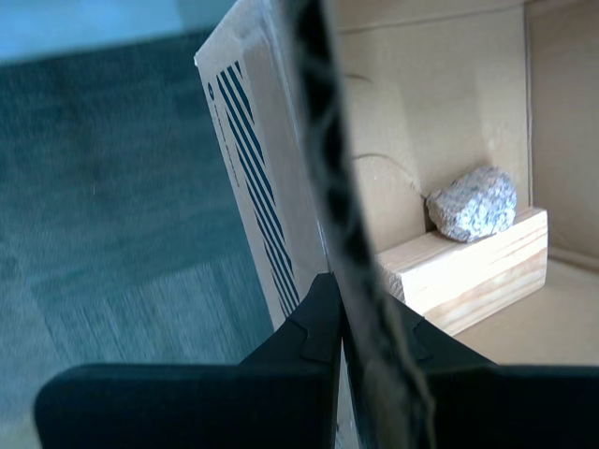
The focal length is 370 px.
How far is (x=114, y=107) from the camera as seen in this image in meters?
0.304

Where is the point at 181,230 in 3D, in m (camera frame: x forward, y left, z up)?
(0.332, 0.112, 0.000)

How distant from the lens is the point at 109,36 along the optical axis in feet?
0.955

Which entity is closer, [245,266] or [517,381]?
[517,381]

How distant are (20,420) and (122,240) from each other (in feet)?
0.556

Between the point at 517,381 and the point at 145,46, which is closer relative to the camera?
the point at 517,381

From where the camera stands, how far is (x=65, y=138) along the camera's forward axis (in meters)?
0.295

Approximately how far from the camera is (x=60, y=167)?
29.6 cm

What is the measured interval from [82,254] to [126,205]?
54 mm

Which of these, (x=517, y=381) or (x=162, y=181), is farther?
(x=162, y=181)

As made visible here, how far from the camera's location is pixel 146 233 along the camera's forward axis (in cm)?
32.3

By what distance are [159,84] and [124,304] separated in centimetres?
19.3

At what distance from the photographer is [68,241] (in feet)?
0.996

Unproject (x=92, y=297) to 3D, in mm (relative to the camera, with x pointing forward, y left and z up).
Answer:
(314, 182, -57)

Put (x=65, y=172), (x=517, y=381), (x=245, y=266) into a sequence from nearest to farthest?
(x=517, y=381), (x=65, y=172), (x=245, y=266)

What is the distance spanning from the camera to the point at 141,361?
1.092ft

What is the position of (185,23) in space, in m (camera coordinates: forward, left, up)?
(0.309, 0.101, 0.175)

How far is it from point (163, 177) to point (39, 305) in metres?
0.145

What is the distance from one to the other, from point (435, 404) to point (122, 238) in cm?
32.1

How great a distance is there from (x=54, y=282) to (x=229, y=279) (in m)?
0.143

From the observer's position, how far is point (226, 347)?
1.170 ft

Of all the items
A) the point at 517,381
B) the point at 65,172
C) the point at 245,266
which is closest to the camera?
the point at 517,381

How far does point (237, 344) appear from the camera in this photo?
1.179 ft
